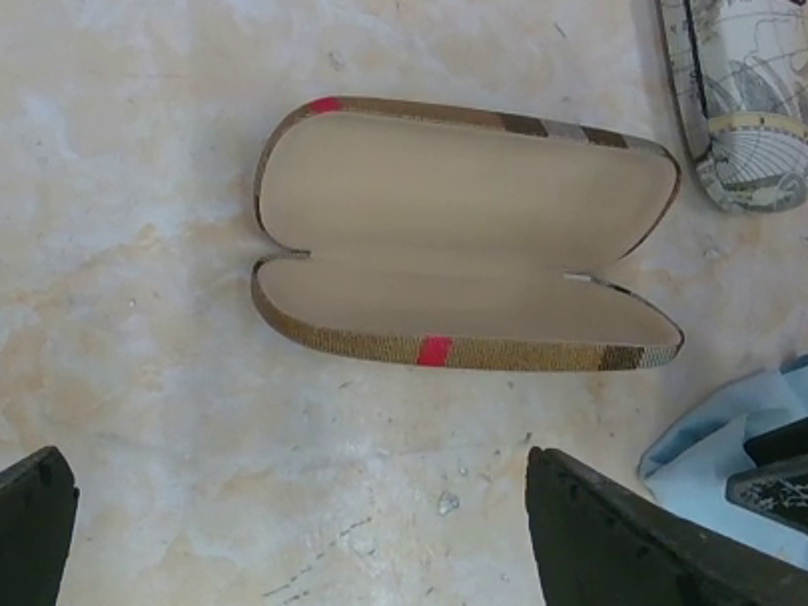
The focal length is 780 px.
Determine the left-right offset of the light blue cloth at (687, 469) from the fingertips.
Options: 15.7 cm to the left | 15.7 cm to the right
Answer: 15.7 cm to the right
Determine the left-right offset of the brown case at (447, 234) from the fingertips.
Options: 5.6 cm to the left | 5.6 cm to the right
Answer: 5.6 cm to the right
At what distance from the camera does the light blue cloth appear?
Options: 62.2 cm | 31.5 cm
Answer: 31.5 cm
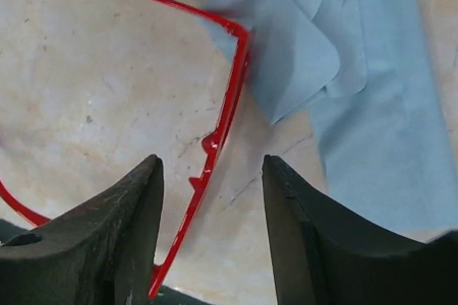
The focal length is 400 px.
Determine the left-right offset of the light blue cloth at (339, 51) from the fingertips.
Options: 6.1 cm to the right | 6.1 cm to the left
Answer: 6.1 cm to the right
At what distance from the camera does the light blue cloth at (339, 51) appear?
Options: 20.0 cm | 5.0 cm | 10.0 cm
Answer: 20.0 cm
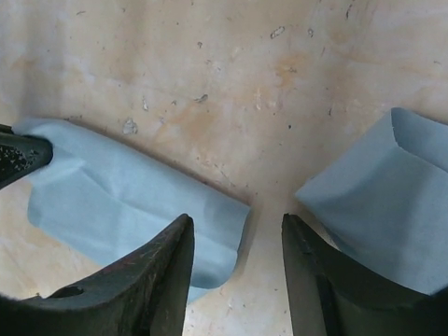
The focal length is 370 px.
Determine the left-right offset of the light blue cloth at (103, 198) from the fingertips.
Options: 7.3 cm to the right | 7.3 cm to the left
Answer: 7.3 cm to the left
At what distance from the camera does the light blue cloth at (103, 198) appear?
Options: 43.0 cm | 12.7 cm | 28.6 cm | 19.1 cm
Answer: 19.1 cm
